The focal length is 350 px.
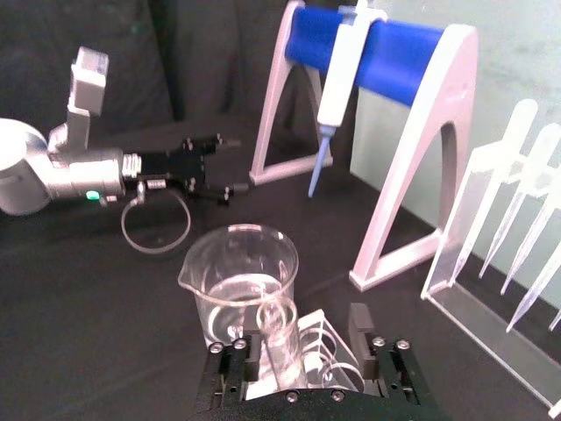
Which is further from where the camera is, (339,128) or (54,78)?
(339,128)

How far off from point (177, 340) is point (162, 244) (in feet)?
0.515

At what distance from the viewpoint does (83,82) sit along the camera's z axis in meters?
0.297

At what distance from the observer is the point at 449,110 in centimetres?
31.8

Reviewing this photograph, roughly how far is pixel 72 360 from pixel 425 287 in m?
0.382

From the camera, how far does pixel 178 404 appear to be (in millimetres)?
306

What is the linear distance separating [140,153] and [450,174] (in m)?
0.369

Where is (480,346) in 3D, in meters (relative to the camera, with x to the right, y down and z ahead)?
(0.206, 0.138, 0.350)

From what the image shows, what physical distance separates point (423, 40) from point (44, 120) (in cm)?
72.9

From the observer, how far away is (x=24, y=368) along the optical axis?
33.4 centimetres

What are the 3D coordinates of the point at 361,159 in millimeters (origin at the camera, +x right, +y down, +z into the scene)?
(245, -155, 1033)

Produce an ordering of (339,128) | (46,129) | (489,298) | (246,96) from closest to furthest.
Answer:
1. (489,298)
2. (46,129)
3. (246,96)
4. (339,128)

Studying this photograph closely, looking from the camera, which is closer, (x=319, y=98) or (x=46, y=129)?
(x=319, y=98)

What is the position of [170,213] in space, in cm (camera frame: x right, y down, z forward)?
(-16.8, 0.4, 52.9)

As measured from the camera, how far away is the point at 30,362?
1.110ft

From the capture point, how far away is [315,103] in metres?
0.584

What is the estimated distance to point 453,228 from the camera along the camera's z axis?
34.0cm

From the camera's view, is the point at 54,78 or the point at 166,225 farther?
the point at 54,78

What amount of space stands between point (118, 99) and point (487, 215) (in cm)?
83.1

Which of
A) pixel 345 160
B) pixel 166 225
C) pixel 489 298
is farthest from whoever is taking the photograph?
pixel 345 160

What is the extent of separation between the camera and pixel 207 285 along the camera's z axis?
0.322 m

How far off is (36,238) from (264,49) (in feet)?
2.042

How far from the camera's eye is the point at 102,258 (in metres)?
0.454
